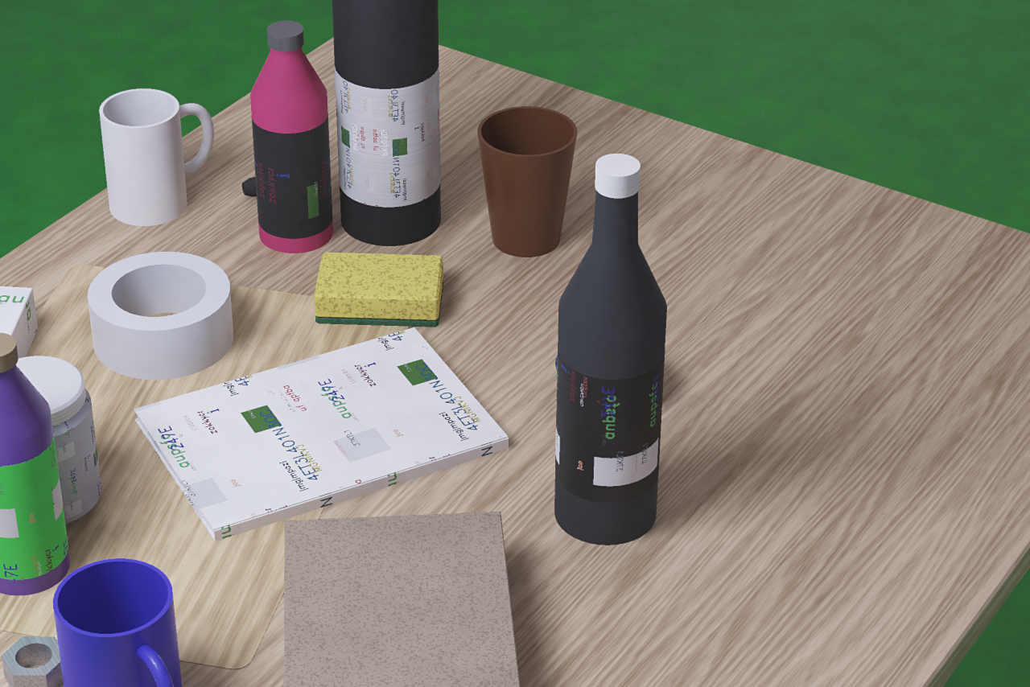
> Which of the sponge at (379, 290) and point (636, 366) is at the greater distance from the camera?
The sponge at (379, 290)
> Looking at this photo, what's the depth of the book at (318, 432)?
1.86 metres
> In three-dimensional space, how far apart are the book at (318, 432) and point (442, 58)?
0.62 metres
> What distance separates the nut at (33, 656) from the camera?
1.66 metres
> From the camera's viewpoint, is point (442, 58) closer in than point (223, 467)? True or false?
False
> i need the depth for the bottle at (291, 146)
2.03 metres
